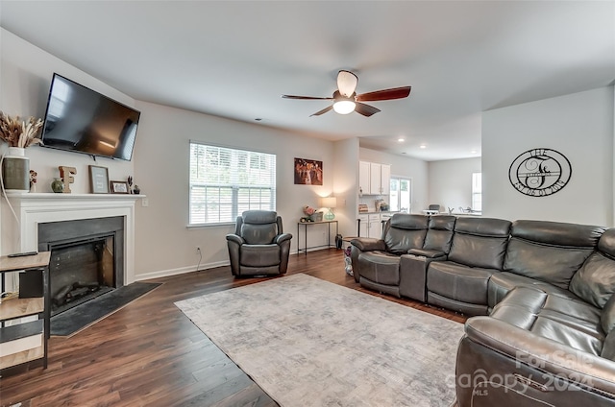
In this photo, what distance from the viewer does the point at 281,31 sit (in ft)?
7.59

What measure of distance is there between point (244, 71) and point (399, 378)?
10.7 feet

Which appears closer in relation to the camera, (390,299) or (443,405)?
(443,405)

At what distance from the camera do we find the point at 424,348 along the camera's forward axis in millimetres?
2225

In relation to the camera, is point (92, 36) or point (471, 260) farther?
point (471, 260)

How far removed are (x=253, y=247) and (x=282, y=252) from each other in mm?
480

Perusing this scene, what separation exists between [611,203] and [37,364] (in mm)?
6212

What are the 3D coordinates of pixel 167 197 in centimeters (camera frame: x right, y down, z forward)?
(-225, -10, 432)

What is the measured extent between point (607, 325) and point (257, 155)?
5007mm

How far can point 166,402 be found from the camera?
1637 mm

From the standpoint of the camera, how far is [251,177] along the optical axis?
17.4 feet

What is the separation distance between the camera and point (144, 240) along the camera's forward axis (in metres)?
4.10

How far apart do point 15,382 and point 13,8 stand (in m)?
2.74

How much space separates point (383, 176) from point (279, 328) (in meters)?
5.94

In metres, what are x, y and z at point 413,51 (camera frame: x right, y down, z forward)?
(1.04, -1.49, 2.62)

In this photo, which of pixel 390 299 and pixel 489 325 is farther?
pixel 390 299

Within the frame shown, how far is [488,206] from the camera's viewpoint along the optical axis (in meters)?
4.47

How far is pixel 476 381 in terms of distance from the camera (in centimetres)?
116

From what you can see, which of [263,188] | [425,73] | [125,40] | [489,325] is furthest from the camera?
[263,188]

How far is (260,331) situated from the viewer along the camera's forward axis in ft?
8.29

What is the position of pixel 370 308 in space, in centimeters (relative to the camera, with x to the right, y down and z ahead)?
(72, 120, 305)

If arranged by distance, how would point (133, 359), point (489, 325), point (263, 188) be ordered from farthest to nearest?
point (263, 188) → point (133, 359) → point (489, 325)

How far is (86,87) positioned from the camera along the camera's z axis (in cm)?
292
